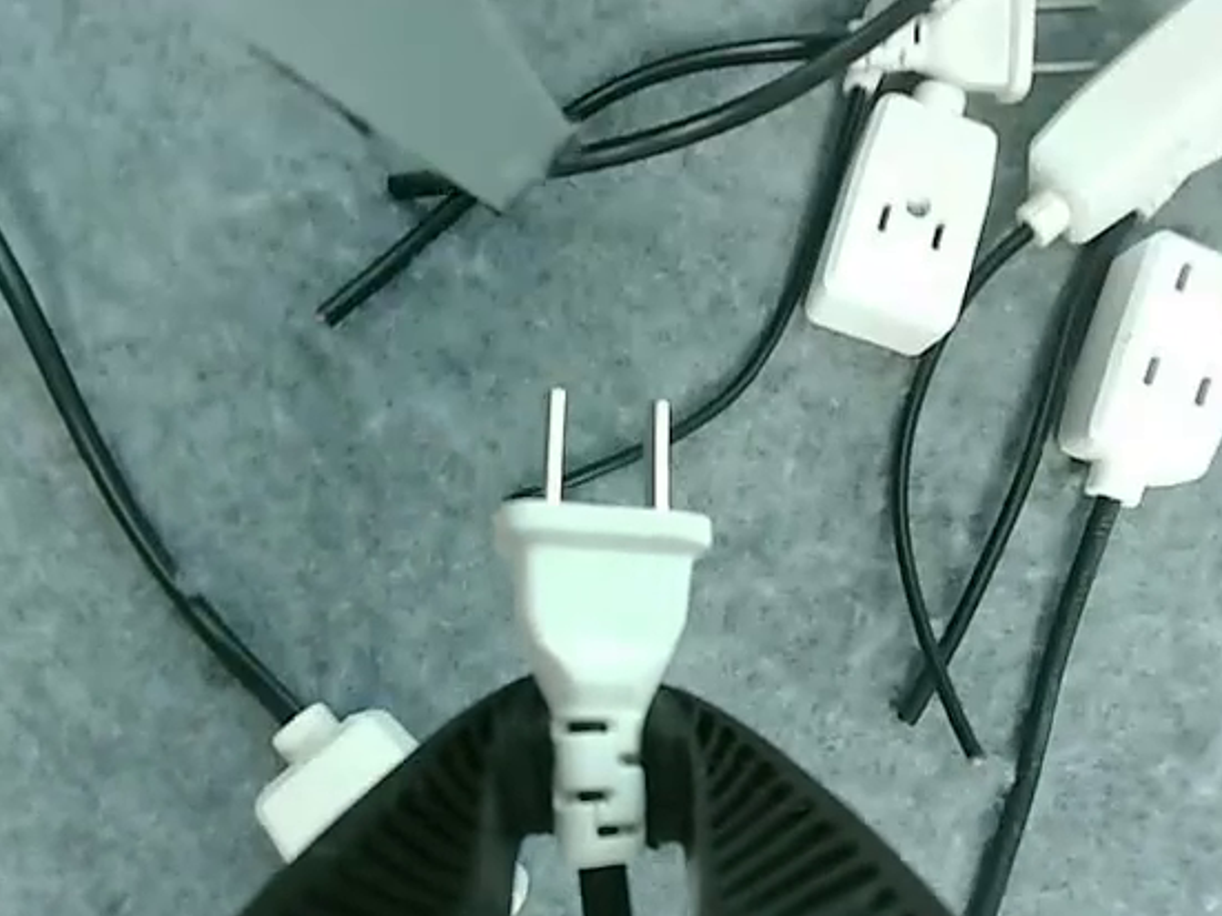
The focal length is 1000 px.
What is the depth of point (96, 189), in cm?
21.0
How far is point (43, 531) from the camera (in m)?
0.203
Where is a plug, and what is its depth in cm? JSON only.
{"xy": [604, 579], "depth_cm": 11.4}
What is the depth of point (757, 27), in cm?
22.8
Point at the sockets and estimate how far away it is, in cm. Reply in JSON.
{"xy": [903, 216], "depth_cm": 20.8}
